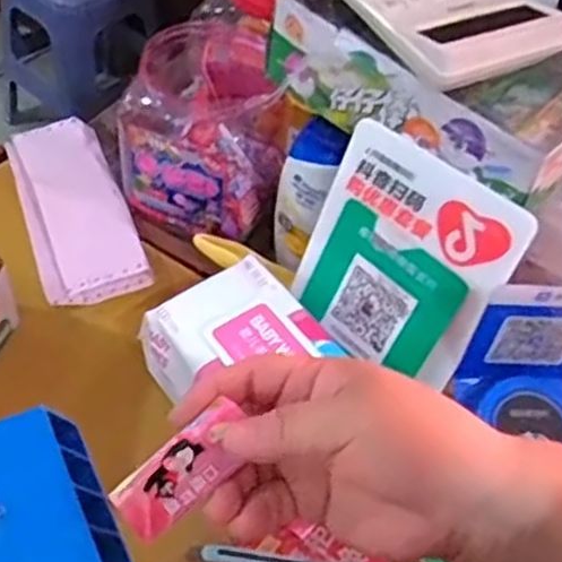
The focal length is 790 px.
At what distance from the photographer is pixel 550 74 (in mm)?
565

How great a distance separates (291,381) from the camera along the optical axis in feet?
1.181

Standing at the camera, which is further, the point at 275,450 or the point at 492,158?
the point at 492,158

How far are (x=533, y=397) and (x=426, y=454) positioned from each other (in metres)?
0.262

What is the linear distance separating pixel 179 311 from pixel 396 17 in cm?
25.3

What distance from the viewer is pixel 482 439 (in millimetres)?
337

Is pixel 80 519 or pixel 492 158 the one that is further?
pixel 492 158

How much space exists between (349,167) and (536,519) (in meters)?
0.321

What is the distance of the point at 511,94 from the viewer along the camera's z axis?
590 mm

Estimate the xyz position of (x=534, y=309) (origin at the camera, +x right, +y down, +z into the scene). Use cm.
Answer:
(16.6, 1.9, 52.0)

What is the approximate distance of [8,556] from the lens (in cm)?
32.4

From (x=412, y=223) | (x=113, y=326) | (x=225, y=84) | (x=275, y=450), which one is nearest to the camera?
(x=275, y=450)

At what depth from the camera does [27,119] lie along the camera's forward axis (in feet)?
6.876

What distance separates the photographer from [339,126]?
0.596 m

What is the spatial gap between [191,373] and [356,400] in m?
0.262

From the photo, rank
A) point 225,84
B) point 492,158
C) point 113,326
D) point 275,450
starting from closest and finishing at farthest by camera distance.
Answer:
1. point 275,450
2. point 492,158
3. point 113,326
4. point 225,84

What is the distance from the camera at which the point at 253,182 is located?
715mm

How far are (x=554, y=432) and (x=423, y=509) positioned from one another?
262 mm

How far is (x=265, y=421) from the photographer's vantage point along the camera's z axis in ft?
1.097

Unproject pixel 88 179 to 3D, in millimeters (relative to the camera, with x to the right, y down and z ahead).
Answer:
(-181, -96, 739)

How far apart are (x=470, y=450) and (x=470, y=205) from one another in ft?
0.805

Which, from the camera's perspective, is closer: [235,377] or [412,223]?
[235,377]

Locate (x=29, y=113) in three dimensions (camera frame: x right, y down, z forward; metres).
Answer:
(-0.669, -0.446, 2.091)
